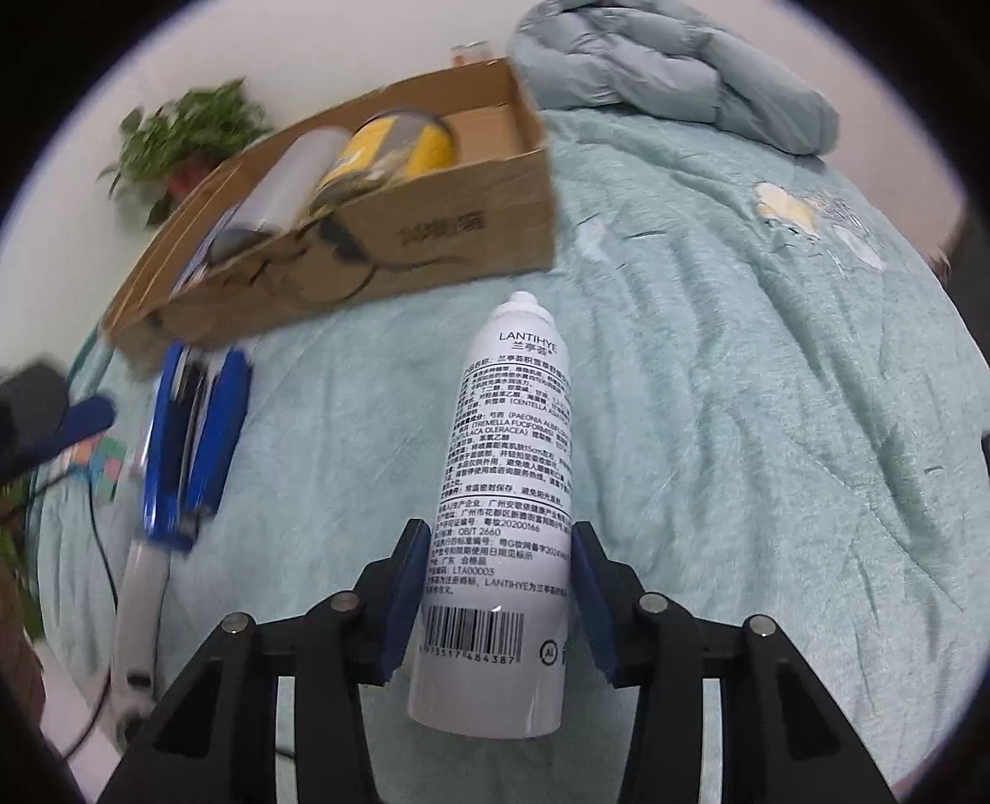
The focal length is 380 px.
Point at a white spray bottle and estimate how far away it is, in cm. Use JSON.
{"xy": [505, 489], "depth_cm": 11.1}
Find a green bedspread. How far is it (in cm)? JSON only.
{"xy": [743, 401], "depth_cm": 14.8}
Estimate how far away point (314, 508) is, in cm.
16.6
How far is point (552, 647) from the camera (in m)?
0.092
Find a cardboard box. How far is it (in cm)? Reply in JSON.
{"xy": [347, 247], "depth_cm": 18.0}
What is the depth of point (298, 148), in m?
0.218
